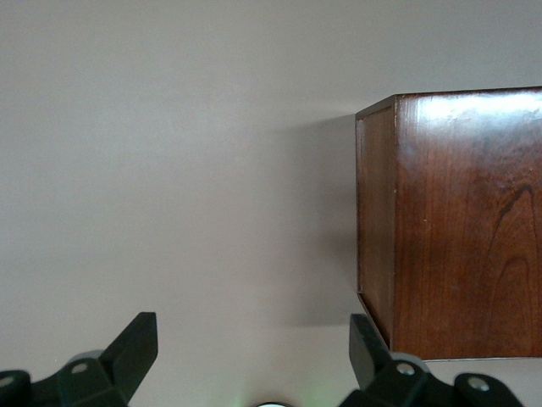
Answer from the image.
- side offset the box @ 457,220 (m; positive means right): 0.24
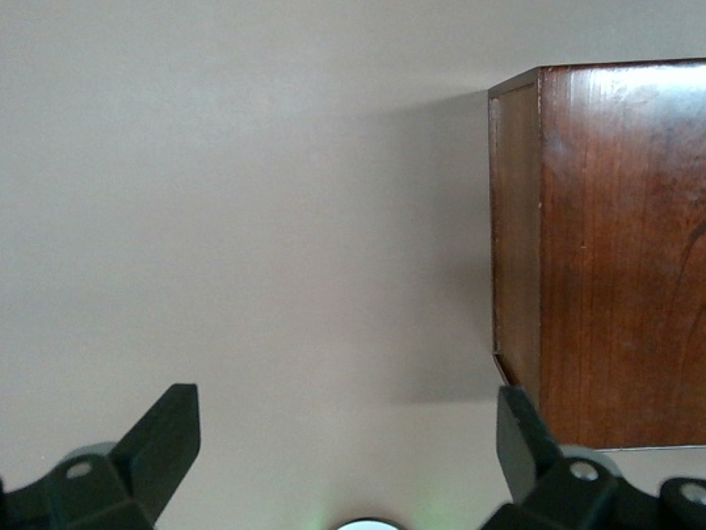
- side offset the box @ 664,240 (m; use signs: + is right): 0.25
